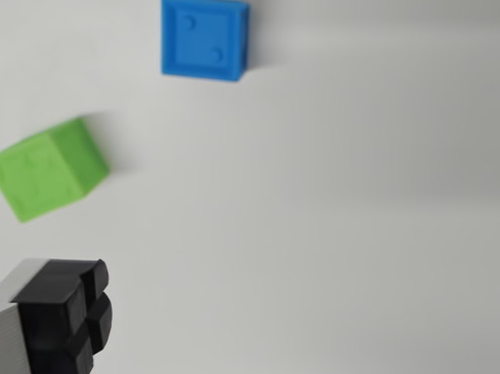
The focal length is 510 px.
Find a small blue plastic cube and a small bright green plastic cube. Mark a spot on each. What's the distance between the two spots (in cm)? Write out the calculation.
Small blue plastic cube: at (204, 28), depth: about 35.7 cm
Small bright green plastic cube: at (48, 170), depth: about 37.6 cm
Difference across the image: about 15.4 cm
Depth difference = 37.6 - 35.7 = 1.9 cm
Total distance = sqrt(difference across the image^2 + depth difference^2) = sqrt(15.4^2 + 1.9^2) = 15.5 cm
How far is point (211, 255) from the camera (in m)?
0.452
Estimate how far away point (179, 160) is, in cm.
42.9
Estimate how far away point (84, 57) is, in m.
0.407
